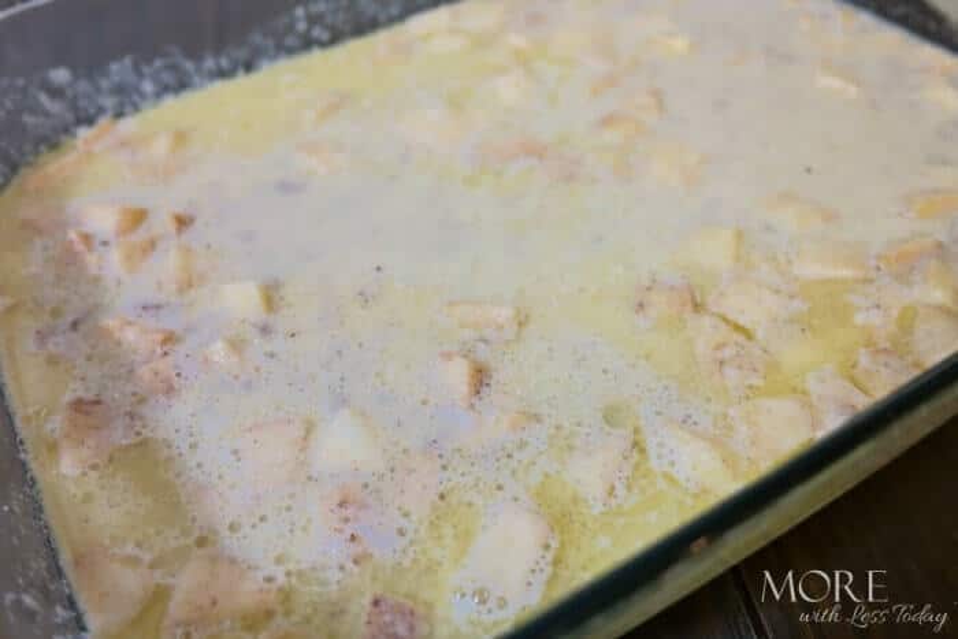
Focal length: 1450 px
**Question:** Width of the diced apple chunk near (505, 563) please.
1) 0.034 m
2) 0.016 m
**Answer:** 2)

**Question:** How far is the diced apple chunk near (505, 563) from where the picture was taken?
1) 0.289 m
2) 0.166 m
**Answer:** 1)

